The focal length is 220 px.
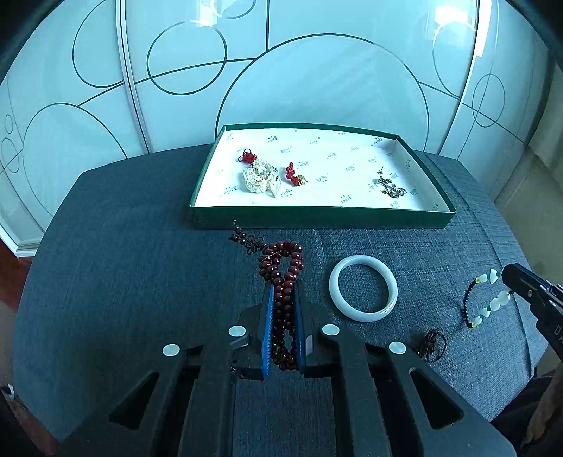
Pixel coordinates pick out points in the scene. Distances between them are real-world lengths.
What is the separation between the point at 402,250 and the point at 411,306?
0.070 m

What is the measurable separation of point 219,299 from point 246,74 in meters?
0.359

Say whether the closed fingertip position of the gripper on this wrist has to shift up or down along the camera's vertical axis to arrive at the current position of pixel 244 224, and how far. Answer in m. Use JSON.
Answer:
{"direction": "up", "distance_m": 0.047}

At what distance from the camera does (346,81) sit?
31.7 centimetres

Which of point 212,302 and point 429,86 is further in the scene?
point 429,86

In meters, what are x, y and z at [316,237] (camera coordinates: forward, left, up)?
(0.232, -0.035, -0.002)

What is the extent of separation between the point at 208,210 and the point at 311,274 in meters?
0.121

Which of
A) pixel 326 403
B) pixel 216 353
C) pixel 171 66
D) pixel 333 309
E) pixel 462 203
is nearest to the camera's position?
pixel 216 353

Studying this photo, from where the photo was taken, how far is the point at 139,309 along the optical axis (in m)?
0.169

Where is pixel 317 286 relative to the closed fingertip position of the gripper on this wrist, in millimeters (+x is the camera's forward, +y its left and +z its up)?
(65, -32, -13)

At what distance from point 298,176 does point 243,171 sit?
7.6cm

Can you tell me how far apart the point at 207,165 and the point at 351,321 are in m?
0.246

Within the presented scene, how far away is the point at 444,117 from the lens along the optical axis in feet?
1.187

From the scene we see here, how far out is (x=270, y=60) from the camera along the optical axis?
28.1cm

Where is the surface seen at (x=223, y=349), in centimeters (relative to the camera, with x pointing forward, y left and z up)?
(6.6, 2.1, -4.0)

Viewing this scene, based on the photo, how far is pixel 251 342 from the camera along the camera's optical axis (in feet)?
0.246

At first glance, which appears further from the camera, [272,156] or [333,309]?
[272,156]

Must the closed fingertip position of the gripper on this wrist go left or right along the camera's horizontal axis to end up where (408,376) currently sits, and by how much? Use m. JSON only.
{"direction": "right", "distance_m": 0.040}

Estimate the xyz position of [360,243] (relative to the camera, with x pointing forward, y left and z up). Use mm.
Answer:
(229, -85, -9)

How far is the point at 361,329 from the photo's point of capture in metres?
0.169

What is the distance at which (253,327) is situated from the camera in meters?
0.084

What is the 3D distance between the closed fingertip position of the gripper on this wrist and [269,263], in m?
0.020

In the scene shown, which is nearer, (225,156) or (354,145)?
(225,156)

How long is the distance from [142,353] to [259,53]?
44.4cm

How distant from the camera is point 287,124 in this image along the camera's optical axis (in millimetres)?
340

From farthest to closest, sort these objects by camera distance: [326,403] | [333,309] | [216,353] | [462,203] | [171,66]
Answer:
[462,203], [171,66], [333,309], [326,403], [216,353]

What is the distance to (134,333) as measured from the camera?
15.3cm
